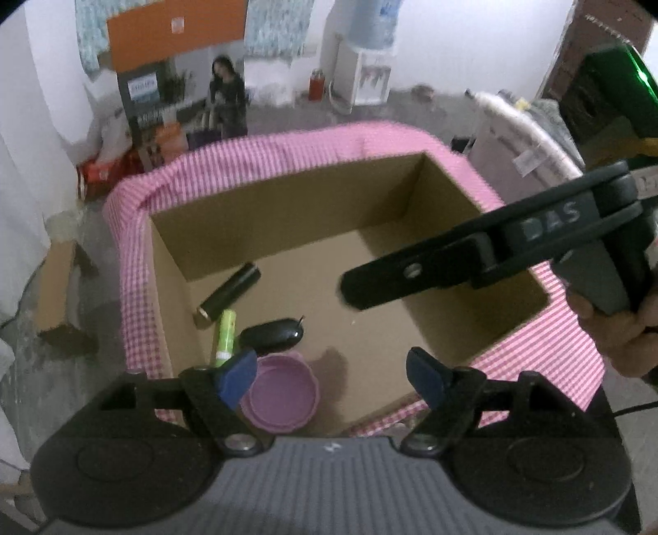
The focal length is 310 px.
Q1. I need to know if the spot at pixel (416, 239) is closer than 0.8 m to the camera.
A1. Yes

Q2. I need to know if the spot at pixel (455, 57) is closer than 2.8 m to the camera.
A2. Yes

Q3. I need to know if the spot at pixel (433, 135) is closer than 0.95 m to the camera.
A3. No

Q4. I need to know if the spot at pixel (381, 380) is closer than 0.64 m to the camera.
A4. Yes

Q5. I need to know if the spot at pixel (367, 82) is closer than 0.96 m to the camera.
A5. No

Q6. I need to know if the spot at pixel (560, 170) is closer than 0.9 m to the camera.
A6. Yes

